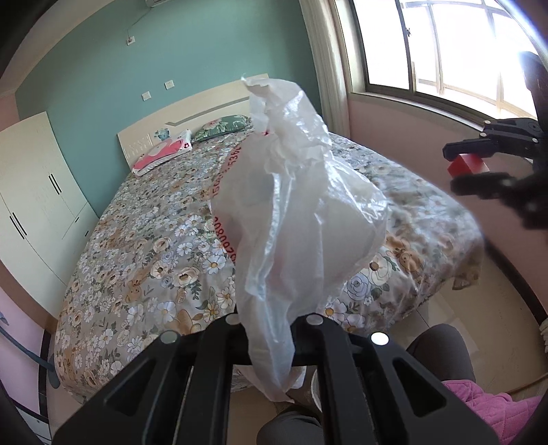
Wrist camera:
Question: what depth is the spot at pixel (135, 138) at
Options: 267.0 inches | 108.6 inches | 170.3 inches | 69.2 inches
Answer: 69.2 inches

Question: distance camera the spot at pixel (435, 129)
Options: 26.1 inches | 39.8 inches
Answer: 39.8 inches

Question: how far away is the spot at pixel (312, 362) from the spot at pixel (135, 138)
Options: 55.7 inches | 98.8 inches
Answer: 98.8 inches

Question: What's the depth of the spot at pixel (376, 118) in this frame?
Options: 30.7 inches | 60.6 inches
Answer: 60.6 inches

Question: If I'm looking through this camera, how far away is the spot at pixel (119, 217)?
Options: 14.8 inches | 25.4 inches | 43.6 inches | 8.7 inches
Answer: 43.6 inches

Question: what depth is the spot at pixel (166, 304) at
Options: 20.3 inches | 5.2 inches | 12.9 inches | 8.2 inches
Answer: 20.3 inches

